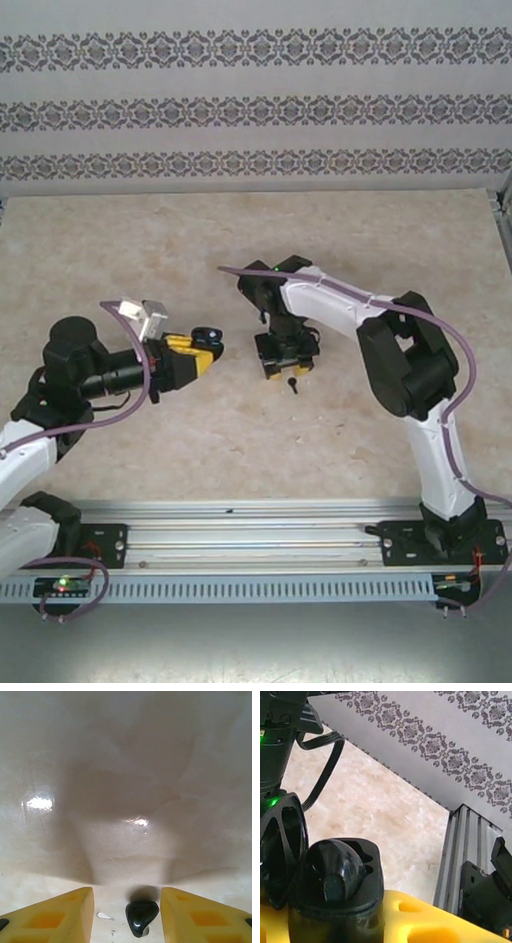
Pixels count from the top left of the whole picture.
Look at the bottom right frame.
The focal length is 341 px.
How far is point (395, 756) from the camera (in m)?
0.790
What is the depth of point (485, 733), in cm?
69.9
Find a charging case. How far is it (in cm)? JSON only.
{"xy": [335, 938], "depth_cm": 6.4}
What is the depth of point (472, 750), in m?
0.721
